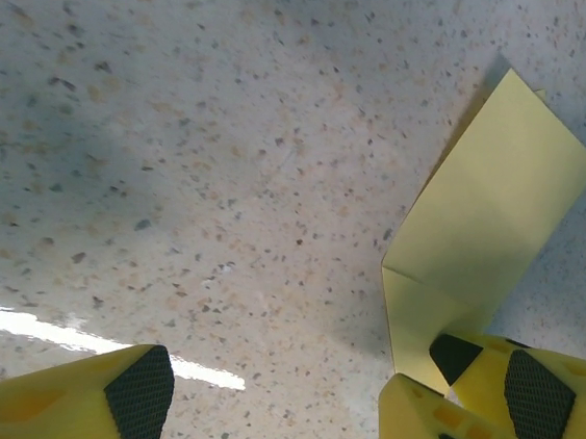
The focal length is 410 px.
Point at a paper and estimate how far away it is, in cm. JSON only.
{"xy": [514, 173], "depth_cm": 20.3}
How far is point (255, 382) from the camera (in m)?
0.161
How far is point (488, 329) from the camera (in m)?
0.239
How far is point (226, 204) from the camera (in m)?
0.131
